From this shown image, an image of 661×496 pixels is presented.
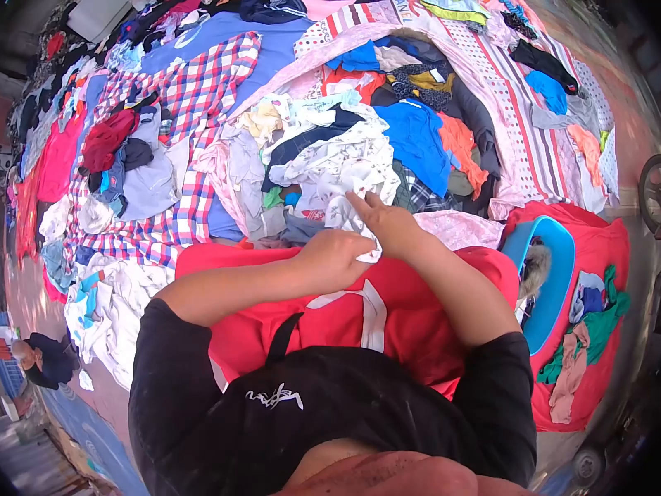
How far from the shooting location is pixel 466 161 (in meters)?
0.694

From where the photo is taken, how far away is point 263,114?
2.766 feet

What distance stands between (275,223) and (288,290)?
0.535m

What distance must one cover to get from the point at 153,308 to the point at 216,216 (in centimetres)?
68.1

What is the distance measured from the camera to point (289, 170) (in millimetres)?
724

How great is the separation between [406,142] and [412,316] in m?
0.533

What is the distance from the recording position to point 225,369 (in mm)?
437

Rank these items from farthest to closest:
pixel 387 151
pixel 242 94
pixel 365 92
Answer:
pixel 242 94 → pixel 365 92 → pixel 387 151

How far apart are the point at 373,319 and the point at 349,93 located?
0.816 m

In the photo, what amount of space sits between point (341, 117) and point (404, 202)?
0.346 metres

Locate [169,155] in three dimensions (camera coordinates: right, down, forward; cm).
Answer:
(-75.3, -43.0, 96.1)

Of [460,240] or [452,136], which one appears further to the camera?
[452,136]

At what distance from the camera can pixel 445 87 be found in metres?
0.760

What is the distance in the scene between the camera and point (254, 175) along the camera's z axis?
88.8 cm

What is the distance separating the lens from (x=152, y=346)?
10.14 inches

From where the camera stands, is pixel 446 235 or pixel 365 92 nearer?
pixel 446 235

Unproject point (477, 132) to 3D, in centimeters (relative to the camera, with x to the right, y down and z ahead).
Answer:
(51.7, -38.7, 70.0)

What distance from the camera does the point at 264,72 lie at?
96.8 centimetres

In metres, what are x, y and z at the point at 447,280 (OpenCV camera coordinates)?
(0.173, 0.050, 0.344)

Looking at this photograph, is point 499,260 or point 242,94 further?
point 242,94

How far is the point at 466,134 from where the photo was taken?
0.728 metres

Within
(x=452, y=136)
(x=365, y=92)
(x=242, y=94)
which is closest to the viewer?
(x=452, y=136)

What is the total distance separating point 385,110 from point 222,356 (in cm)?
88.5
